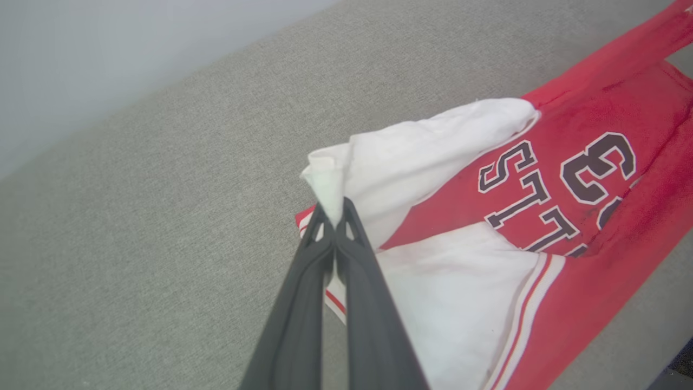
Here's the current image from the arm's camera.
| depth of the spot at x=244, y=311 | 19.9 cm |
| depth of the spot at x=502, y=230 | 21.2 cm |
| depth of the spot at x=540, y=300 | 18.5 cm |
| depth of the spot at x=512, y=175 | 22.8 cm |
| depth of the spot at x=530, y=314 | 18.3 cm |
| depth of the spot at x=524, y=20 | 30.9 cm |
